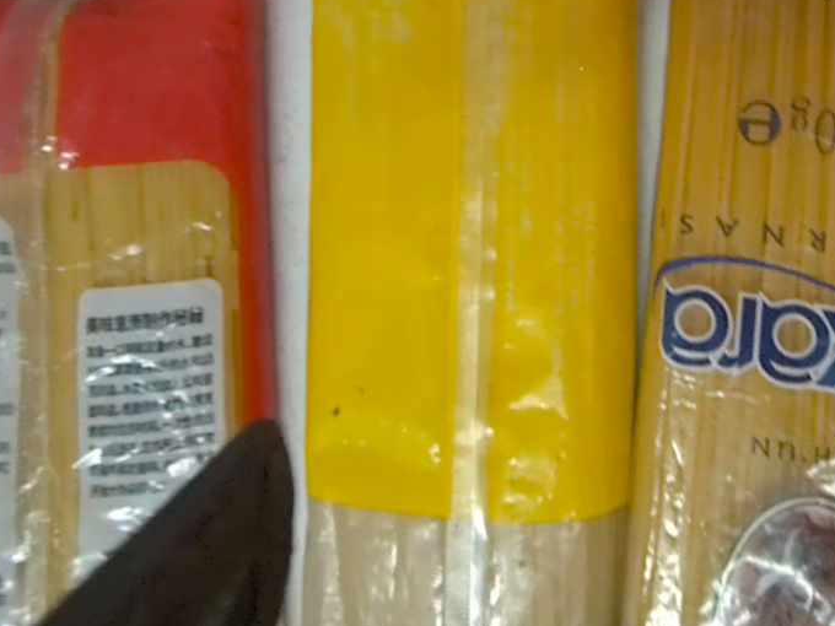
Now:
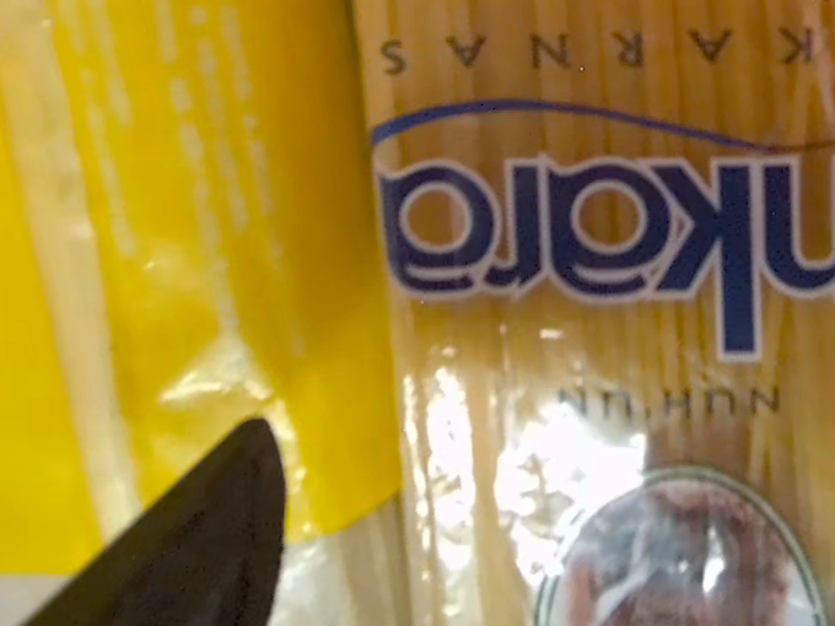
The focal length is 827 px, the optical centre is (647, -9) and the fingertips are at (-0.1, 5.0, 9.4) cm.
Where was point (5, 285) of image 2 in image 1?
[433, 321]
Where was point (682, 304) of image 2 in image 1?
[831, 395]
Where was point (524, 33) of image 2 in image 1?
[760, 222]
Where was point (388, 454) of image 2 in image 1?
[629, 472]
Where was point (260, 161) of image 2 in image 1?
[591, 272]
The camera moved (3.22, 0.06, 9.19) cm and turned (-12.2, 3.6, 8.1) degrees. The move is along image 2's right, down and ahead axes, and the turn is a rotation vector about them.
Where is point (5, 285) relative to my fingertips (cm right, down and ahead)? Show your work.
In image 1: (433, 321)
Lens distortion: small
Without the rotation = (433, 321) rotated by (12.2, -3.6, -8.1) degrees = (427, 163)
Parallax in x = 427 - 5 = 422 px
Pixels from centre = 427 - 647 = -220 px
Depth = (focal length * move right - pixels from centre * move ahead) / parallax = (827 * 3.22 - (-220) * 9.19) / 422 = (2662.94 - (-2021.8)) / 422 = 4684.74 / 422 = 11.1 cm
Right of the camera: about -8.6 cm
Down from the camera: about 3.7 cm
Offset = (right, down, depth) - fingertips = (-8.6, 3.7, 11.1) - (-0.1, 5.0, 9.4) = (-8.5, -1.3, 1.7) cm
If I closed now, would that point be between the fingertips? no
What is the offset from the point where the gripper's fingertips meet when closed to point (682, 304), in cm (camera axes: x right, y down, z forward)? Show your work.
In image 1: (831, 395)
Lens distortion: small, but non-square pixels can throw off triangulation
Depth: about 10.3 cm
Right of the camera: about 0.4 cm
Down from the camera: about 3.7 cm
Offset = (right, down, depth) - fingertips = (0.4, 3.7, 10.3) - (-0.1, 5.0, 9.4) = (0.5, -1.3, 0.9) cm
If I closed now, would that point be between the fingertips? maybe
